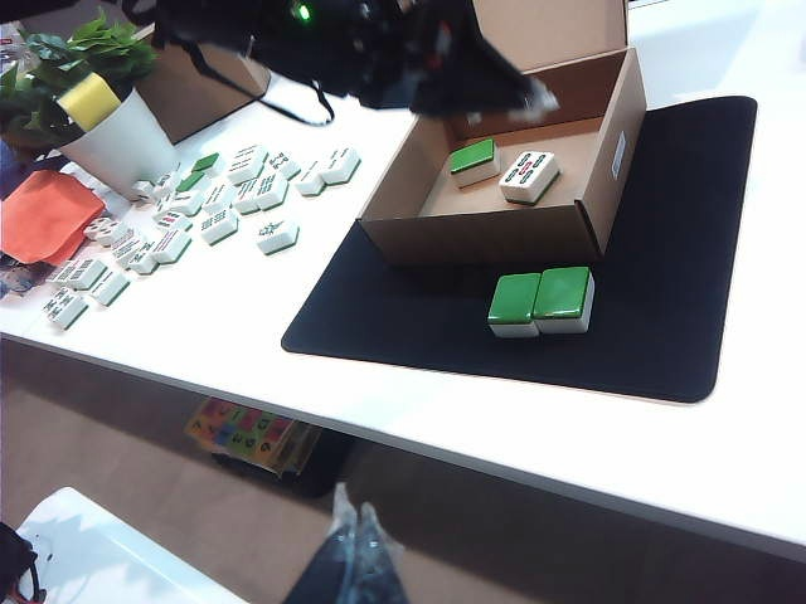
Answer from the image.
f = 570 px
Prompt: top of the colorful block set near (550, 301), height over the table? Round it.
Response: Its top is 3 centimetres up.

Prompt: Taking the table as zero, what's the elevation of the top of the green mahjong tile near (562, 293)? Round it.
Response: It reaches 3 centimetres.

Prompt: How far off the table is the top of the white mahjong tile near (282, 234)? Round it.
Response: Its top is 2 centimetres up.

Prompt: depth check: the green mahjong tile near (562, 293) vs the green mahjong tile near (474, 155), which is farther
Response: The farther one is the green mahjong tile near (474, 155).

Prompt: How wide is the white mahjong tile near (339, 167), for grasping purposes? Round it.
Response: Best guess: 5 centimetres.

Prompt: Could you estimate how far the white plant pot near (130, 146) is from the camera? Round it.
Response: I'd say 92 centimetres.

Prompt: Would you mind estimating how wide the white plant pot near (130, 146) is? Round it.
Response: Best guess: 13 centimetres.

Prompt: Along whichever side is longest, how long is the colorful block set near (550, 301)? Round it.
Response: I'd say 7 centimetres.

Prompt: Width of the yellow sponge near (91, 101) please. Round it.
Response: Something like 7 centimetres.

